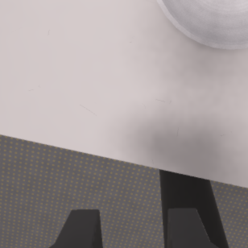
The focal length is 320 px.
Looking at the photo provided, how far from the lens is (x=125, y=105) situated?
0.852 feet

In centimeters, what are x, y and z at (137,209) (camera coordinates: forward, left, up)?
(128.2, -5.4, -33.8)

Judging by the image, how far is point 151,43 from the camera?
0.23m

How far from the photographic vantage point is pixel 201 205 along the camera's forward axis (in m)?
0.46

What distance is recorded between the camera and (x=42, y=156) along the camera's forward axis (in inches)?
46.82

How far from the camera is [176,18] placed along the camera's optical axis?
0.669 feet

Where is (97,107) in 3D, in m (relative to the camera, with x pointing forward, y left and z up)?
(0.262, 0.021, 0.013)

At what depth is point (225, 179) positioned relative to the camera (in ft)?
0.95

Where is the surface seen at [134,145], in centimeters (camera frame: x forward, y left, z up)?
(27.7, -1.0, -1.8)

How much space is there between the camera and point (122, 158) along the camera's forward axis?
28.4cm

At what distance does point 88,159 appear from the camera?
1183 millimetres

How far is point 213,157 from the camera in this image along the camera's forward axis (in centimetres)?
27.8
